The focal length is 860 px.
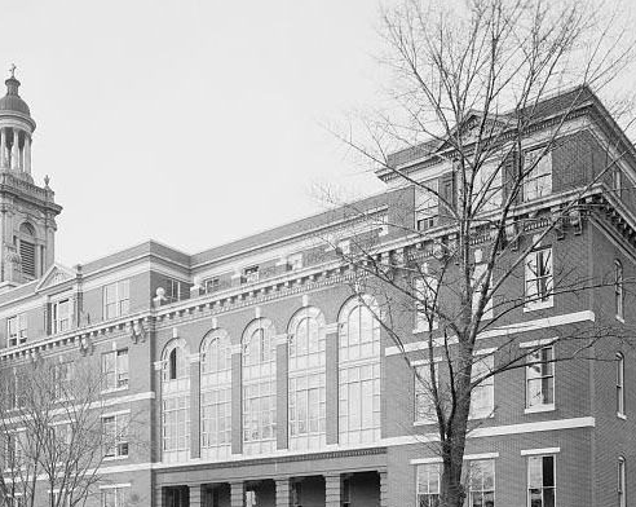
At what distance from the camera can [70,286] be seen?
47.8 metres

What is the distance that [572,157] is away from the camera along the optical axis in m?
29.2

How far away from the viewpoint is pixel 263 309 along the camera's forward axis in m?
39.4

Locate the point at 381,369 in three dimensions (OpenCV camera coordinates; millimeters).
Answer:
(2573, 4724, 35086)

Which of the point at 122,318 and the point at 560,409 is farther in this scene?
the point at 122,318

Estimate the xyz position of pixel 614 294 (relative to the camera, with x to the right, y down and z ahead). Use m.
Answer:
(10.14, 1.47, 30.85)

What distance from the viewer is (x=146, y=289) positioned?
144ft

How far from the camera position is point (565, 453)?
2820 cm

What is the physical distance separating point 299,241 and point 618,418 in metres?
17.9

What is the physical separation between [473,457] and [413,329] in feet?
16.7

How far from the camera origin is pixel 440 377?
29.9 metres

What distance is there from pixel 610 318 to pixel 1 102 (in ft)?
133

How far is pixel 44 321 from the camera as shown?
4904 centimetres

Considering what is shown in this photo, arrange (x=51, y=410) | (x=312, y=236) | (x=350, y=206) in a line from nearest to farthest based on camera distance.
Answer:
(x=350, y=206) < (x=51, y=410) < (x=312, y=236)

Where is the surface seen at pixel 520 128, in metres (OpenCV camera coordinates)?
(4.96, -3.04, 22.33)

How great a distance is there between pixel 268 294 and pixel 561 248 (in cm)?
1428

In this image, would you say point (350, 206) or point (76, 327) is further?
point (76, 327)

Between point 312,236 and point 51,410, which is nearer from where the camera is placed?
point 51,410

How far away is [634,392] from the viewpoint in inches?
1266

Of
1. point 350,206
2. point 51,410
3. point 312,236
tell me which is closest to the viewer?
point 350,206

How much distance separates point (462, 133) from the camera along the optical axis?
2434 centimetres

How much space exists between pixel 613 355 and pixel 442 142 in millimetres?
10465

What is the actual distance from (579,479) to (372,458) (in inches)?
360
